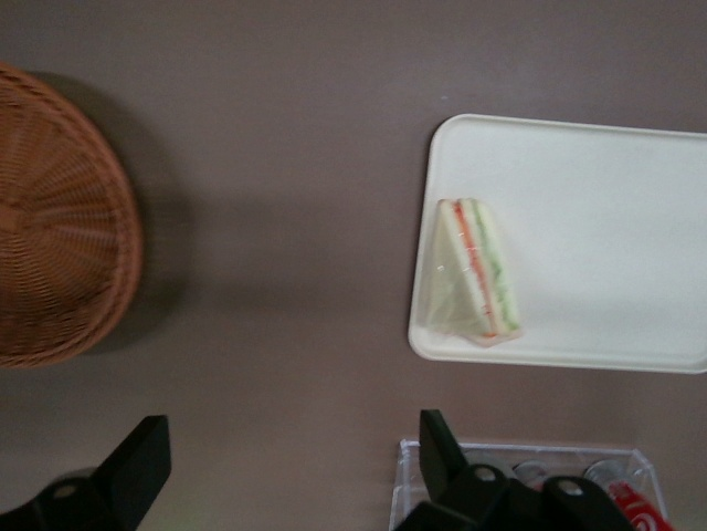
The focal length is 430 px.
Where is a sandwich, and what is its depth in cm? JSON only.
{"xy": [475, 270], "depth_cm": 40.8}
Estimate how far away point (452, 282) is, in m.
0.452
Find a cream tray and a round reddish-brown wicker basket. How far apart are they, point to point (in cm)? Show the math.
Cream tray: at (619, 233), depth ≈ 45.8 cm
Round reddish-brown wicker basket: at (55, 220), depth ≈ 43.3 cm
Difference across the image ≈ 58.9 cm
Depth difference = 45.8 − 43.3 = 2.5 cm
Distance = √(difference across the image² + depth difference²) = √(58.9² + 2.5²) = 59.0 cm
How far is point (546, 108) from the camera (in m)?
0.422
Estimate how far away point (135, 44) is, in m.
0.401
